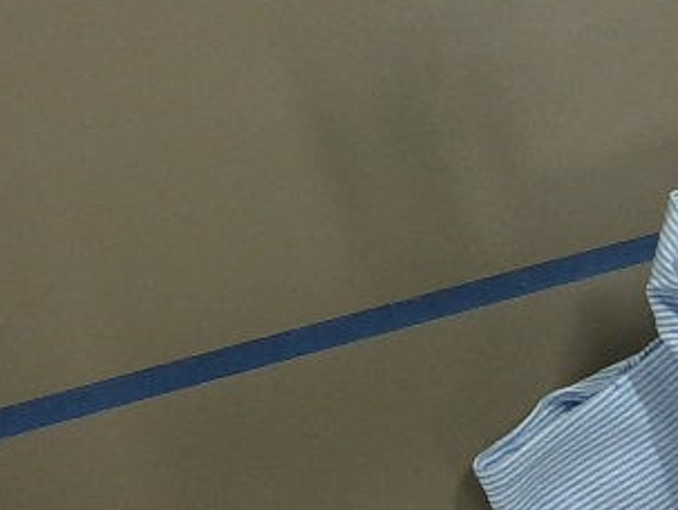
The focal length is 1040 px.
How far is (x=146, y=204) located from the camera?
37.1 centimetres

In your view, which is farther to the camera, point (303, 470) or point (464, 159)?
point (464, 159)

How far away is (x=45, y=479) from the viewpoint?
35.0cm

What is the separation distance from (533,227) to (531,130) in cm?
3.8

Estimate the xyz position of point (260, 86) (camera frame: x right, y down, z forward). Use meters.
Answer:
(-0.029, -0.062, 0.384)

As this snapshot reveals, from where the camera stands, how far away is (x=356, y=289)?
1.235 feet

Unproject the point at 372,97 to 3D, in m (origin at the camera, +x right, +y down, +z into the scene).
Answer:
(0.013, -0.059, 0.390)

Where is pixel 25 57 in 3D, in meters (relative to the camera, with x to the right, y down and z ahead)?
(-0.111, -0.071, 0.373)

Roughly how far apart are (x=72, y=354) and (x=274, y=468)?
7.9 cm

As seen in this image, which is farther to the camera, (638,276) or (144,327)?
(638,276)

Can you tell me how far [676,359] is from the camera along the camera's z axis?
0.360 meters

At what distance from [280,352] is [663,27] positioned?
0.202 m

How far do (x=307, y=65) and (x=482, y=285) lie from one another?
10.4 cm

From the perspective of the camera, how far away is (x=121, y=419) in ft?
1.173

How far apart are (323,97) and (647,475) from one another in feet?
0.583

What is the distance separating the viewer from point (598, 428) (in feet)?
1.168

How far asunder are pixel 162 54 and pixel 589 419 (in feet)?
0.656

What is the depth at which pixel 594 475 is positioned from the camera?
35.8 centimetres

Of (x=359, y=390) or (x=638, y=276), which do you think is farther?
(x=638, y=276)

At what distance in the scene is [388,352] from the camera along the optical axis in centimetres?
37.5

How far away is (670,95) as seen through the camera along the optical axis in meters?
0.409
